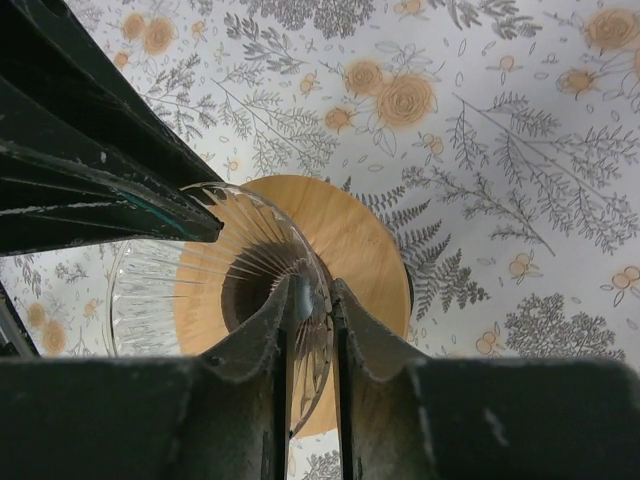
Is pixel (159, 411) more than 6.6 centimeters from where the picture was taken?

no

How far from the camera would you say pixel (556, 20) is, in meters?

Estimated at 0.273 meters.

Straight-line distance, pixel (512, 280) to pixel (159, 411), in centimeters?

28.5 centimeters or so.

